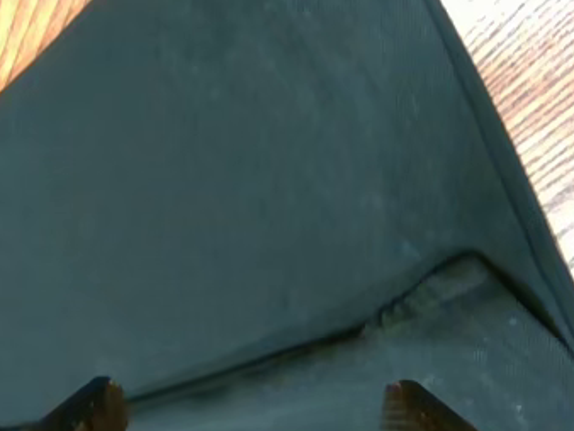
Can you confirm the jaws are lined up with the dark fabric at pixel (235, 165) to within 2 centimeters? yes
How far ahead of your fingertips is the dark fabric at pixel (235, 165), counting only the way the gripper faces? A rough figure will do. 14 centimeters
